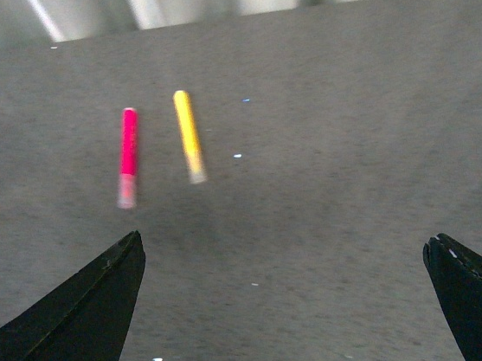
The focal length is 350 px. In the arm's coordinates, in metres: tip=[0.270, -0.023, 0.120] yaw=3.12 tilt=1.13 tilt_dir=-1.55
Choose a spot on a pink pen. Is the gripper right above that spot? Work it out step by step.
Pink pen: at (127, 156)
Where the gripper would land: (276, 345)
Error right in the image ~ -0.165 m
Error up in the image ~ 0.190 m
Image right, in the arm's axes = (cos(yaw), sin(yaw)) = (cos(3.12), sin(3.12)) = (-1.000, 0.022)
Image up, in the arm's axes = (-sin(yaw), cos(yaw)) = (-0.022, -1.000)
Move = error right * image right + error up * image up = -0.165 * (-1.000, 0.022) + 0.190 * (-0.022, -1.000) = (0.161, -0.194) m
New position = tip + move = (0.270, -0.023) + (0.161, -0.194) = (0.431, -0.217) m
Length of the move = sqrt(0.161**2 + (-0.194)**2) = 0.252 m
Lined up (within 0.02 m)? 0.252 >= 0.02, so no
